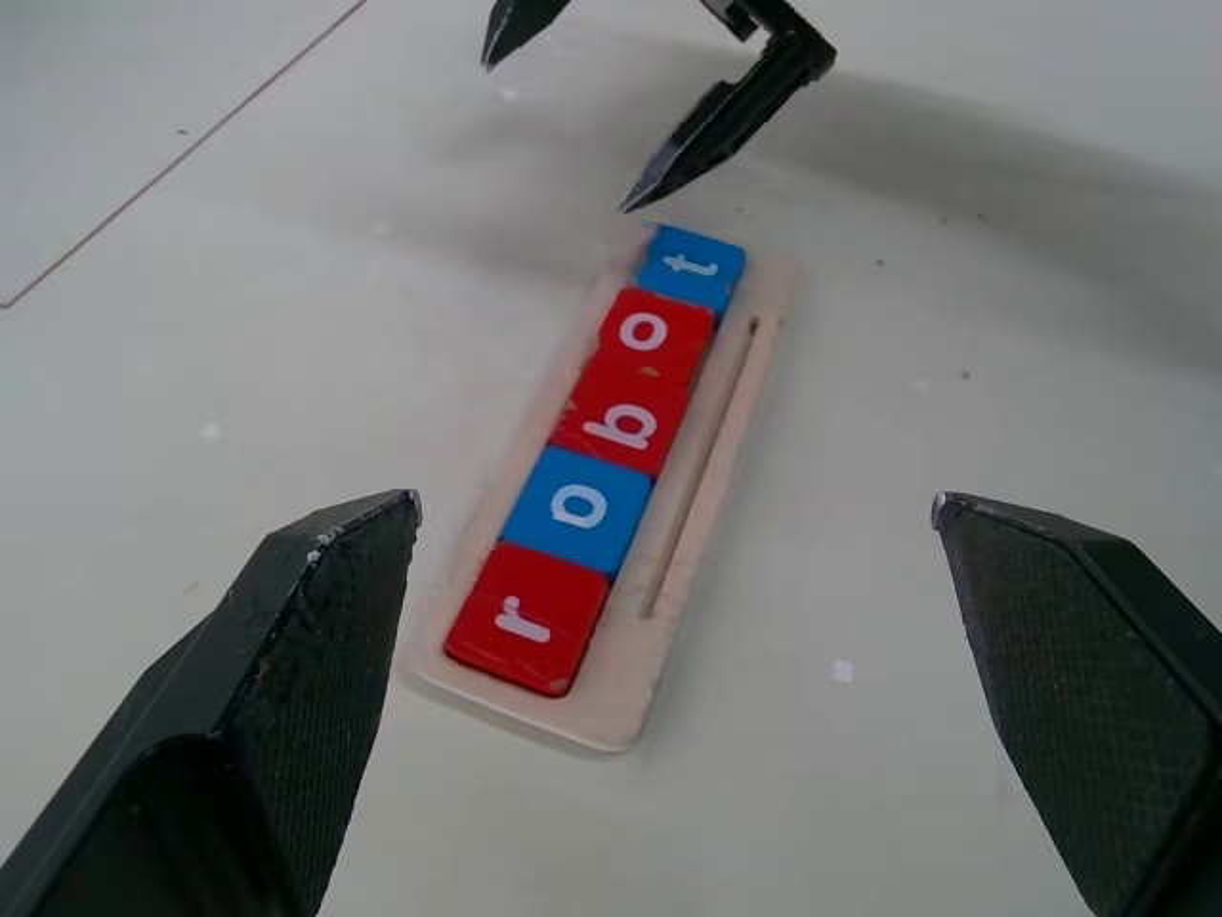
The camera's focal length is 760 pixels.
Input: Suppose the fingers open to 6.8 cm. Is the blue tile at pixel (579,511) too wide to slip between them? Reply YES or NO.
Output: NO.
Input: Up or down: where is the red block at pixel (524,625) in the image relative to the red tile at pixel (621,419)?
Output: Down.
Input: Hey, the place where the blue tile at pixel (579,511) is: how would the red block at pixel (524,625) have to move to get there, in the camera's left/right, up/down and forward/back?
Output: Right 1.2 cm, up 2.6 cm and forward 1.7 cm.
